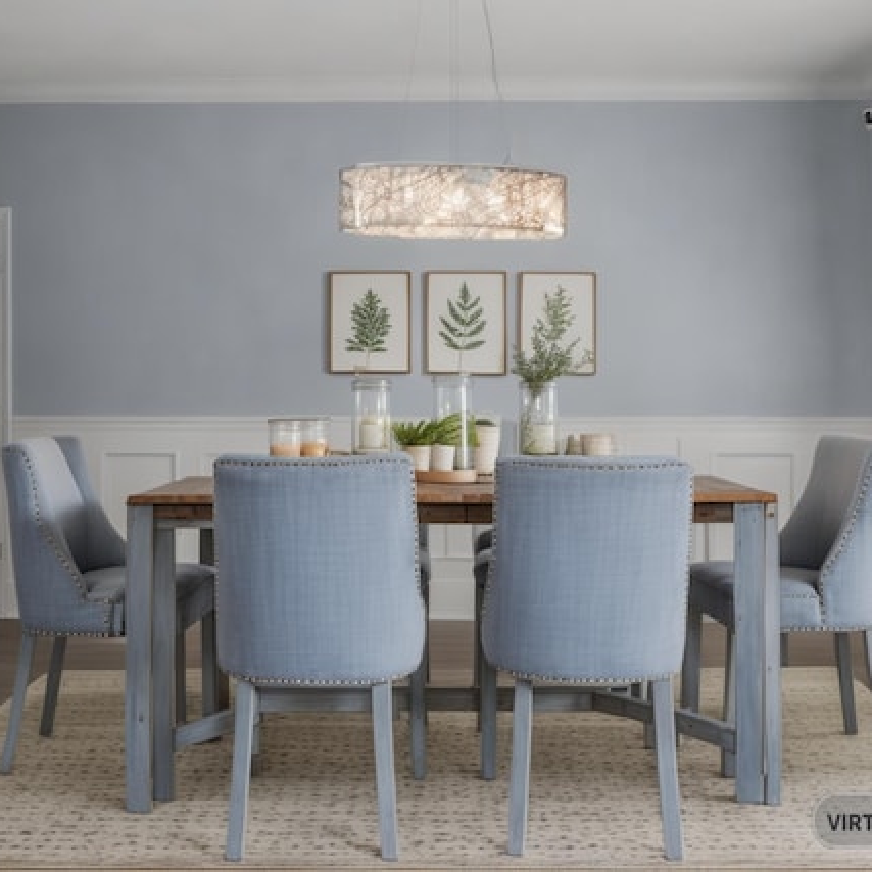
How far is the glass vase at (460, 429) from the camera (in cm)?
347.1
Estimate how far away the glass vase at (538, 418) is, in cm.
346.3
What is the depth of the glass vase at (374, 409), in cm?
349.2
